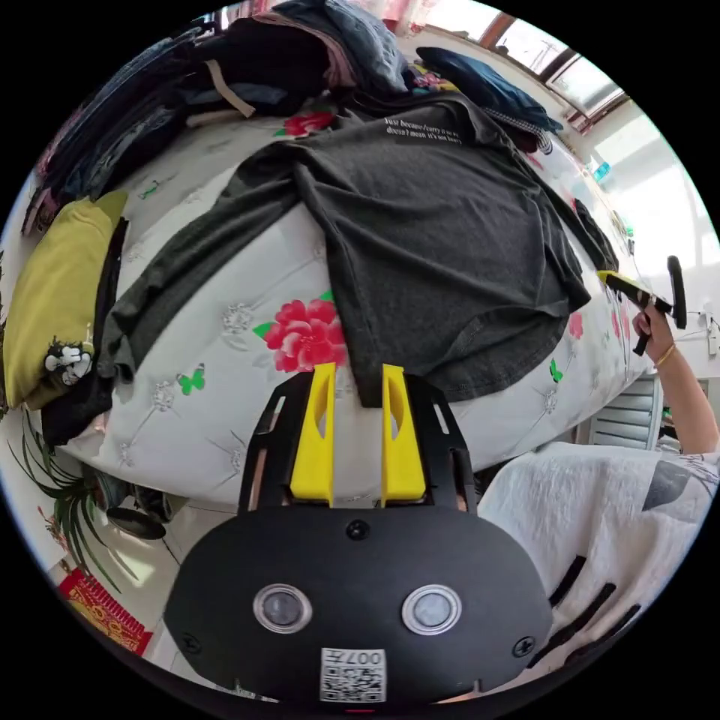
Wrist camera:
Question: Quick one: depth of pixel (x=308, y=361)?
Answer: Depth: 20.1 centimeters.

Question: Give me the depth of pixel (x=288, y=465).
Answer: Looks like 6.7 centimeters.

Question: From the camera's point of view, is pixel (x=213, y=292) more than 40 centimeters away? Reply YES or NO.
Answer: NO

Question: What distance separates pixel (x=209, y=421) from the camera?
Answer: 17.9 centimeters.

